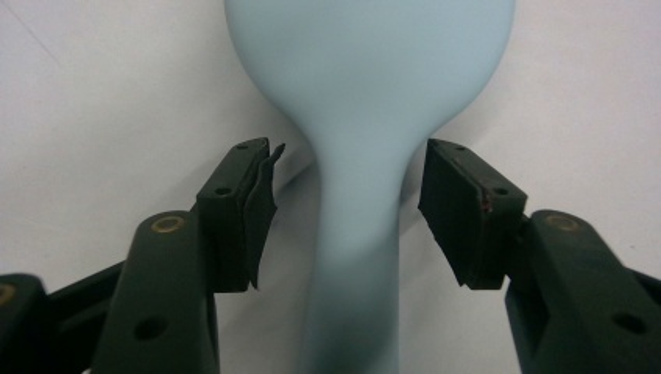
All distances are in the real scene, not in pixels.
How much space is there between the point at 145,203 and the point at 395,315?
0.276ft

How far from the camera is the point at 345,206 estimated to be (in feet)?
0.255

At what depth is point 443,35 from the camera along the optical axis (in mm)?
71

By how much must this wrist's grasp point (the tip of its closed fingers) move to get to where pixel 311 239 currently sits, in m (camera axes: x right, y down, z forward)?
(-0.011, 0.022, 0.003)

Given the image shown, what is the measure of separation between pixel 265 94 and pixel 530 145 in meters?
0.092

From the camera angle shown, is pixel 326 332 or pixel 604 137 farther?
pixel 604 137

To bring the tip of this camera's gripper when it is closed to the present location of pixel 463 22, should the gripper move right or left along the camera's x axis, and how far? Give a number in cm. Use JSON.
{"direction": "right", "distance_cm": 2.3}

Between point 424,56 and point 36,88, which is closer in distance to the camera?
point 424,56

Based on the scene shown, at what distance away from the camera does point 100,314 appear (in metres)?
0.060

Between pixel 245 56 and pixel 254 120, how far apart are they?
0.036 metres

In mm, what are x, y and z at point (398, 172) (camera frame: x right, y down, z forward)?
(16, -4, 79)

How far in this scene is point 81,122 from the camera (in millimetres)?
109

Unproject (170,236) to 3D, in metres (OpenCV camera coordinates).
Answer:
(-0.030, 0.009, 0.063)

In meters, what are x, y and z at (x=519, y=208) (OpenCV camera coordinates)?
(0.037, 0.004, 0.067)

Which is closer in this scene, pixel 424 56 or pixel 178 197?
pixel 424 56

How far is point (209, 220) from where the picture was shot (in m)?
0.069

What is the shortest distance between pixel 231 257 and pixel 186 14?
88 millimetres

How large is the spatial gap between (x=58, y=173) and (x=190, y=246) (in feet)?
0.262

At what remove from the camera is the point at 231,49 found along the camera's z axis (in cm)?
11.3

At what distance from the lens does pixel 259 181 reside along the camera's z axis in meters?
0.081

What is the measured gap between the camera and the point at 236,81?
112 mm

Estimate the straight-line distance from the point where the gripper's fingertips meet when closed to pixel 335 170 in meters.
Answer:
0.030

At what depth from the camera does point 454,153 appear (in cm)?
8.5

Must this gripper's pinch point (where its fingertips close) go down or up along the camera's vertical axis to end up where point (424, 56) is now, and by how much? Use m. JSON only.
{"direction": "up", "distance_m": 0.023}

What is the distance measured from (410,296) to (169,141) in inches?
3.72
